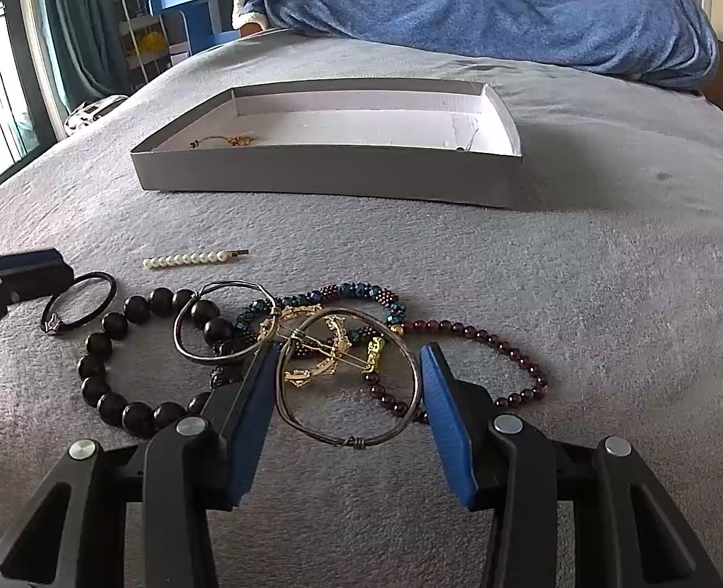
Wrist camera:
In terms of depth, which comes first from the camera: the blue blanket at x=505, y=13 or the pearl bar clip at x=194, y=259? the pearl bar clip
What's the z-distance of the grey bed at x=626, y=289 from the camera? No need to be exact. 17 centimetres
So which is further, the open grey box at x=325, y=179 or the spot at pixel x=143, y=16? the spot at pixel x=143, y=16
